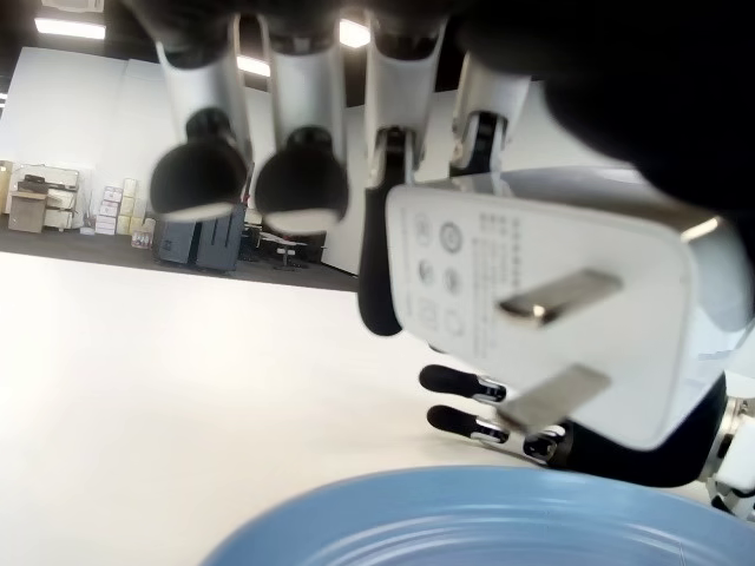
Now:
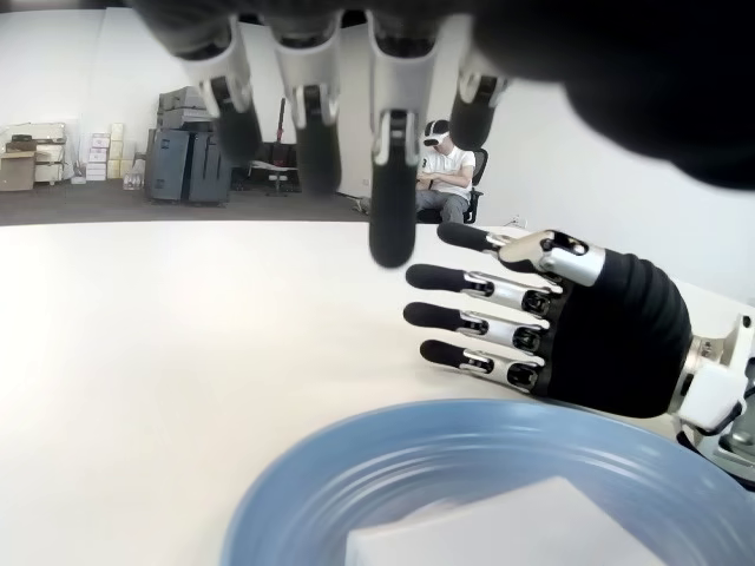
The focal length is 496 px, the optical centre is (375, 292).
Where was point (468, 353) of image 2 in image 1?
[481, 421]
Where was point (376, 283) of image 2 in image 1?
[382, 349]
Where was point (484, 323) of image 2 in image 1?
[501, 389]
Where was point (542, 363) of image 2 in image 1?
[561, 432]
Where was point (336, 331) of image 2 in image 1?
[336, 393]
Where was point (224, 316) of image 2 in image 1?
[214, 366]
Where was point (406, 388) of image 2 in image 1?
[411, 456]
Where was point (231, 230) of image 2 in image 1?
[233, 287]
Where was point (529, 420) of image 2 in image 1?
[557, 491]
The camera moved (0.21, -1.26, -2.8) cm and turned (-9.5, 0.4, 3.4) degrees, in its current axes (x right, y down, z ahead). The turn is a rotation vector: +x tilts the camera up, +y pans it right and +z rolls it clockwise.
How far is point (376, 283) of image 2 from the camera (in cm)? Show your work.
In image 1: (382, 349)
Lens distortion: small
Without the rotation = (382, 349) rotated by (9.5, -0.4, -3.4) degrees = (379, 266)
Disparity in y = 266 − 283 = -17 px
Pixels from centre = 266 − 292 = -26 px
Depth = (focal length × move down − pixels from centre × move ahead) / disparity = (496 × (-1.26) − (-26) × (-2.8)) / (-17) = (-624.96 − 72.8) / (-17) = -697.76 / (-17) = 41.0 cm
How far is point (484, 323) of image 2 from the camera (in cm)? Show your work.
In image 1: (501, 389)
Lens distortion: small
Without the rotation = (501, 389) rotated by (9.5, -0.4, -3.4) degrees = (498, 298)
Disparity in y = 298 − 323 = -25 px
Pixels from centre = 298 − 292 = 6 px
Depth = (focal length × move down − pixels from centre × move ahead) / disparity = (496 × (-1.26) − 6 × (-2.8)) / (-25) = (-624.96 − (-16.8)) / (-25) = -608.16 / (-25) = 24.3 cm
